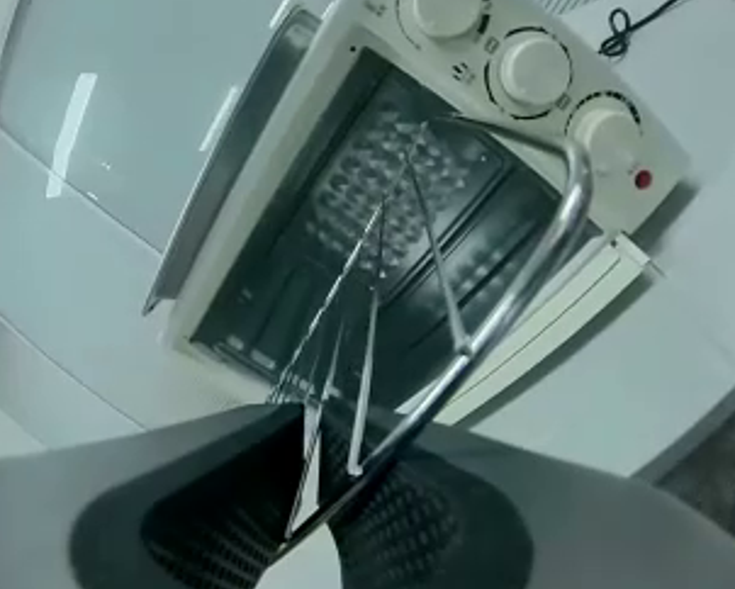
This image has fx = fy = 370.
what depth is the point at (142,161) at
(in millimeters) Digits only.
1046
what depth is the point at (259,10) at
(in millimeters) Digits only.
806
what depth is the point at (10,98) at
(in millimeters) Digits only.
911
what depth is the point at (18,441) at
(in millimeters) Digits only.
1942
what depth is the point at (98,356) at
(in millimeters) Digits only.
1521
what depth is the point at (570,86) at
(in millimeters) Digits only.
180
